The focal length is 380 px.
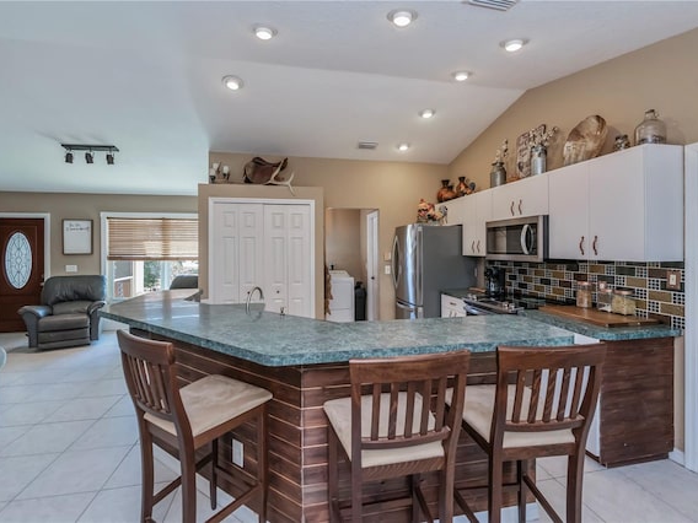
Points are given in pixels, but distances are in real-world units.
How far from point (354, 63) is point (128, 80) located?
2045mm

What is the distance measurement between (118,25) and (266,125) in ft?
5.81

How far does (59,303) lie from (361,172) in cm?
507

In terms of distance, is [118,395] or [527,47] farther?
[118,395]

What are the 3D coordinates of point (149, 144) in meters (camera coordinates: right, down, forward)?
(-2.44, -1.44, 4.63)

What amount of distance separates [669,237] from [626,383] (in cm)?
96

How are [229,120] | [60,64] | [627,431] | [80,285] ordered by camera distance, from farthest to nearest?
[80,285] → [229,120] → [60,64] → [627,431]

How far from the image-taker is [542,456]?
1456mm

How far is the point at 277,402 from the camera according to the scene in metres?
1.74

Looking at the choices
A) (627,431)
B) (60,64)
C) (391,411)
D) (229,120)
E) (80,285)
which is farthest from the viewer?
(80,285)

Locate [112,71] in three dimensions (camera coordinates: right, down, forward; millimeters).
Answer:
(-2043, -1640, 3272)

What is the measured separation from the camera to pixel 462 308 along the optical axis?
3.94 m

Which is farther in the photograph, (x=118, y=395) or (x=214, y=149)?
(x=214, y=149)

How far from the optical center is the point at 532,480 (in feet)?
6.22

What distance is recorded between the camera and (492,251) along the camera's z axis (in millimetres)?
3893

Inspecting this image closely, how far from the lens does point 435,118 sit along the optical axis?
420 centimetres

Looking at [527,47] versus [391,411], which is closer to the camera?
[391,411]

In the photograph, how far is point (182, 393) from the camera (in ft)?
5.69

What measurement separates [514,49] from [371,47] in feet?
3.46

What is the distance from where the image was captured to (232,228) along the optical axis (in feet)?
14.8

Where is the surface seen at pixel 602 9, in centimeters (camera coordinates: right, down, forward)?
(153, -152, 228)

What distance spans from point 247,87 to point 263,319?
2469mm

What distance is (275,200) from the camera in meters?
4.62
